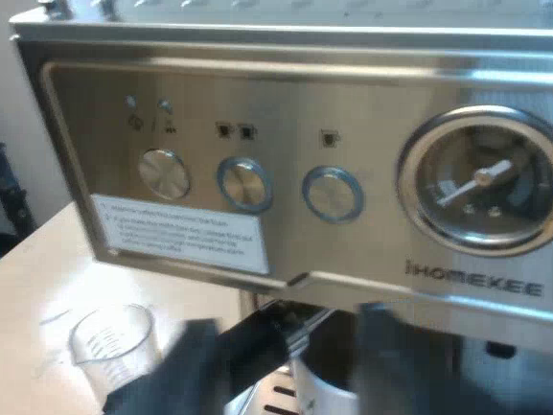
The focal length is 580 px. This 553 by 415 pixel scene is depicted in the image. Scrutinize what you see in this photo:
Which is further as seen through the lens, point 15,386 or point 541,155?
point 15,386

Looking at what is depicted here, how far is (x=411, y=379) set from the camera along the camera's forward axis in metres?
0.095

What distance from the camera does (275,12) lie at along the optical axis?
172 mm

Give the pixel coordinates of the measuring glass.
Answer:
(113, 340)

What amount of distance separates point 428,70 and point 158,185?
0.102 meters

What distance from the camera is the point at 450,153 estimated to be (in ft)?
0.529

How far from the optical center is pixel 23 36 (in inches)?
7.70

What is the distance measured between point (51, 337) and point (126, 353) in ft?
0.696

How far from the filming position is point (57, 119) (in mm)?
210

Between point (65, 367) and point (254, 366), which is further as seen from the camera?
point (65, 367)

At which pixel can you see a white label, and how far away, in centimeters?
(182, 232), 21.5 centimeters

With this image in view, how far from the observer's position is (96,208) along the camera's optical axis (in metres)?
0.228

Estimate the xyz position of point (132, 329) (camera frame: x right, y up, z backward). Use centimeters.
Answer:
(-9.5, -8.1, -39.0)

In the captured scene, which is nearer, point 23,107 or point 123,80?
point 123,80

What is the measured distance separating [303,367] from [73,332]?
17.3 cm

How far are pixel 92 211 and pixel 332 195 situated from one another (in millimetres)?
101

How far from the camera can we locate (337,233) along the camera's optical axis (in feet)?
0.615

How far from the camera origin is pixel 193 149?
0.631ft

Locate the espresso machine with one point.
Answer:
(353, 96)

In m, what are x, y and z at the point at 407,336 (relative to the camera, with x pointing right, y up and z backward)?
(0.026, -0.025, -0.114)
